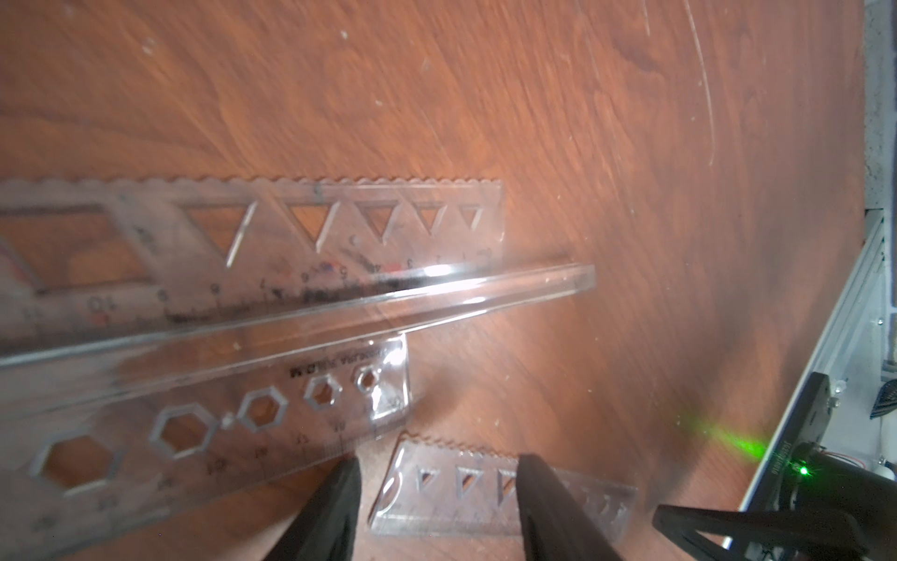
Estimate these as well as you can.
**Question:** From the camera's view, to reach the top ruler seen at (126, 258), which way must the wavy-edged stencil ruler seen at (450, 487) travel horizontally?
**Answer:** left

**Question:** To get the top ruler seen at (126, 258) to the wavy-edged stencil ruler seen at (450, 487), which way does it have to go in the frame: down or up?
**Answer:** down

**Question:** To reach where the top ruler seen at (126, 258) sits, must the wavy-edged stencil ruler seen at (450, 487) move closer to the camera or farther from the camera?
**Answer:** closer

